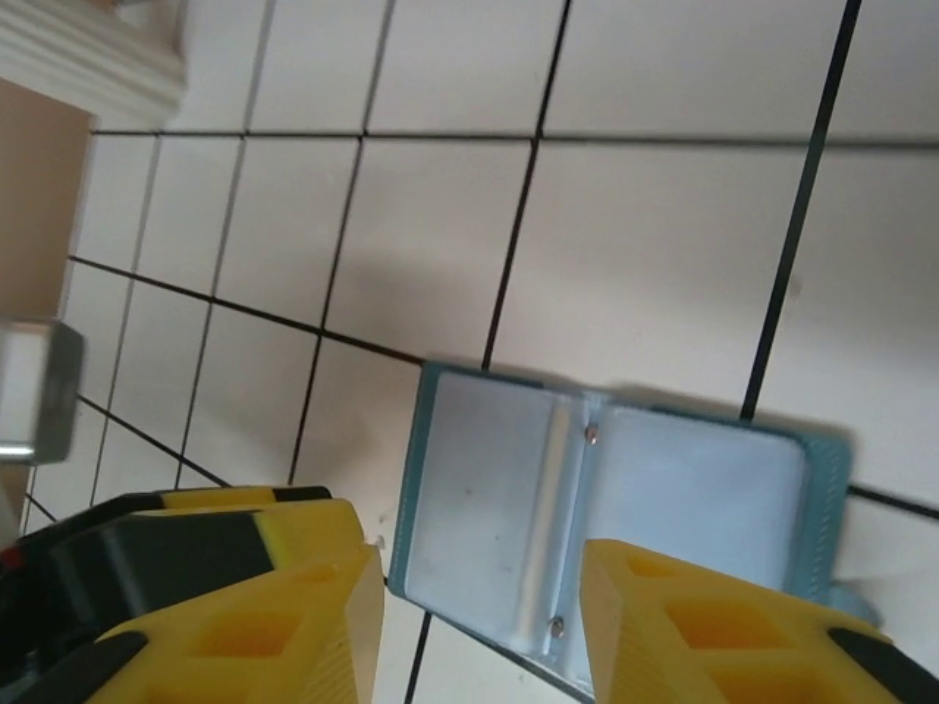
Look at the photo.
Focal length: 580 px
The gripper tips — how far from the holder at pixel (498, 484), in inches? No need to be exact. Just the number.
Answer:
5
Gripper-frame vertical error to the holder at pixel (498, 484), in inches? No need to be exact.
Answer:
down by 3
